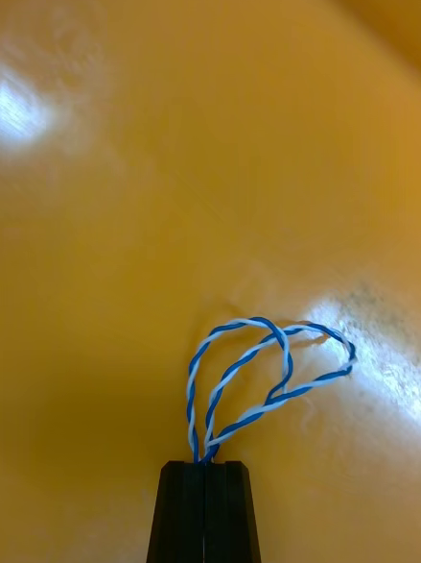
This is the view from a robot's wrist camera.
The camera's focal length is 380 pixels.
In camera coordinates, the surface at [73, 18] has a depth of 99 mm.
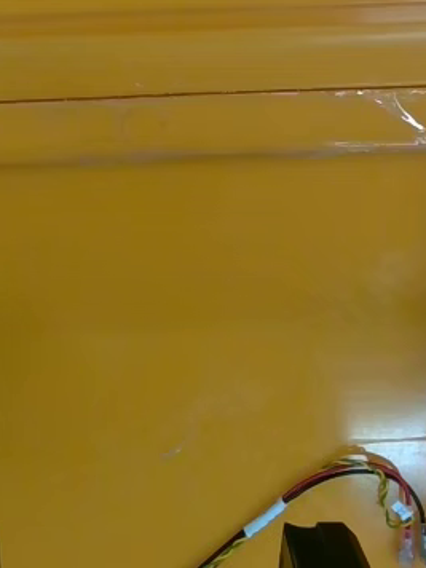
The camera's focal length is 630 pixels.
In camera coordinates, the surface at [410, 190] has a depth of 239 mm.
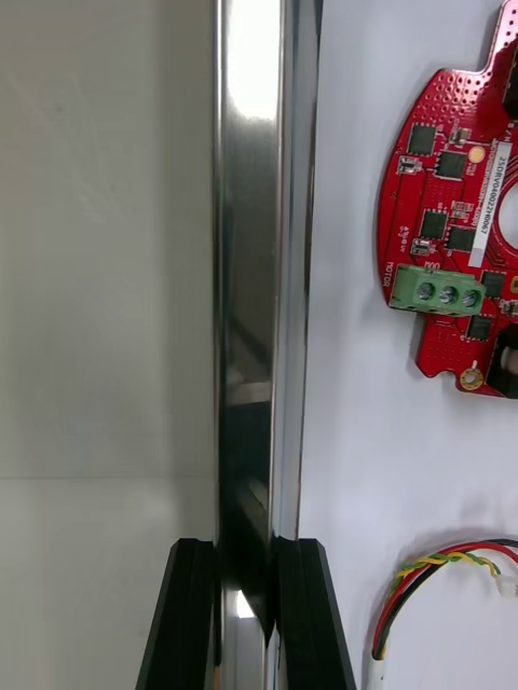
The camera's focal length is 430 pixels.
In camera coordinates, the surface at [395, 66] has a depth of 94 mm.
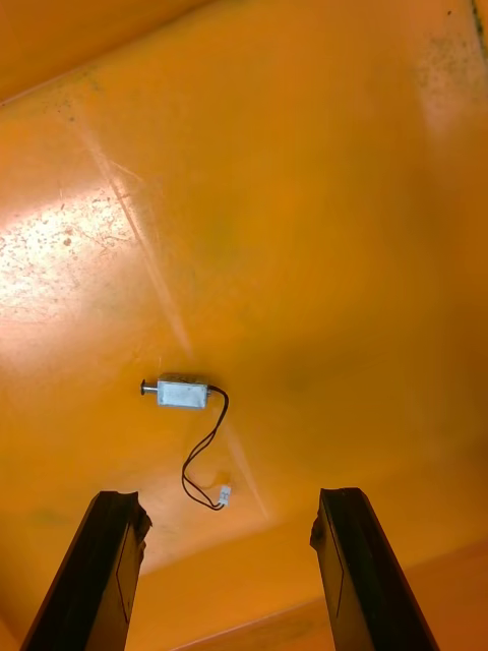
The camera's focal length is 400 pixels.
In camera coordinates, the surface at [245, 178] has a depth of 159 mm.
